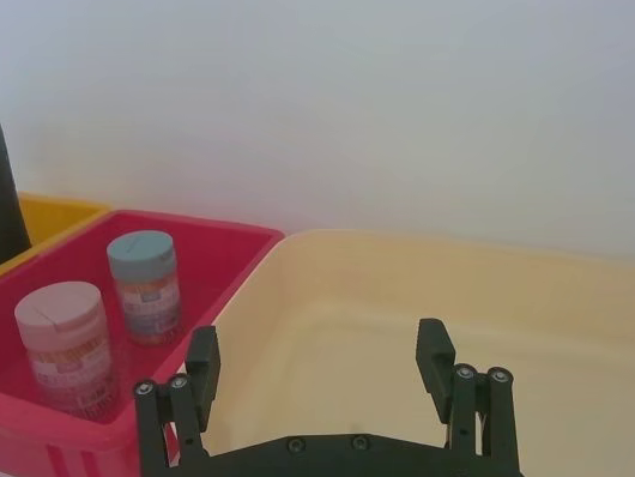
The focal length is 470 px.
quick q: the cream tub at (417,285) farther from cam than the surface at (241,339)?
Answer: Yes.
